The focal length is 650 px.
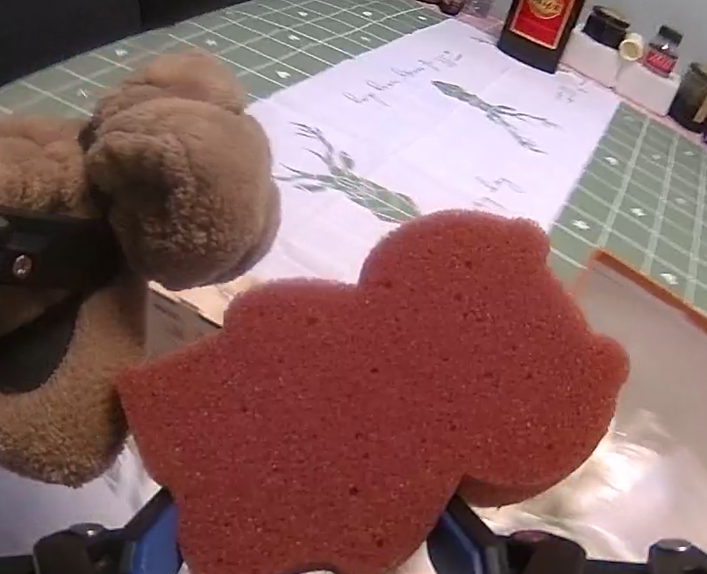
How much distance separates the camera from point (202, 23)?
28.80 inches

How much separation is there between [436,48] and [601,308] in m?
0.587

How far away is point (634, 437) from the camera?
0.388 metres

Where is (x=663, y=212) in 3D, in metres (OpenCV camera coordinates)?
(0.343, -0.088, 0.670)

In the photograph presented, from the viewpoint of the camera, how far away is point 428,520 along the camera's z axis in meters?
0.123

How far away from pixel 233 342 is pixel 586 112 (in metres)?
0.795

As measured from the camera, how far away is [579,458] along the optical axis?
0.425 feet

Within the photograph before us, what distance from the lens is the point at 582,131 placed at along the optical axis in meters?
0.765

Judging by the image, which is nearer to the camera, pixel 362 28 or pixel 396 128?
pixel 396 128

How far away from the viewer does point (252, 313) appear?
14.3 cm

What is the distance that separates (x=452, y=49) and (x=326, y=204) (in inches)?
18.20

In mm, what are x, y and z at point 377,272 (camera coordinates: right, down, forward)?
(5, -3, 149)

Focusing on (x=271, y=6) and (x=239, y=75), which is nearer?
(x=239, y=75)

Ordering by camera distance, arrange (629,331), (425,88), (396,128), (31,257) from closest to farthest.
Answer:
(31,257), (629,331), (396,128), (425,88)

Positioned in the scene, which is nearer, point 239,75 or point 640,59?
point 239,75

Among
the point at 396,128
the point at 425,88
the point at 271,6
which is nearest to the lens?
the point at 396,128

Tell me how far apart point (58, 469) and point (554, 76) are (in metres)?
0.906

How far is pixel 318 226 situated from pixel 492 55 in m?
0.540

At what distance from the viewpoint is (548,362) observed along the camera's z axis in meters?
0.140

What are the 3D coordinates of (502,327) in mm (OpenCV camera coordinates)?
(33, 9, 143)

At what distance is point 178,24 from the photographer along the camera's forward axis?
28.27 inches

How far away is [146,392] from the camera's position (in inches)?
5.39

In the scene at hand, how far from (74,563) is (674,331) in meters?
0.340
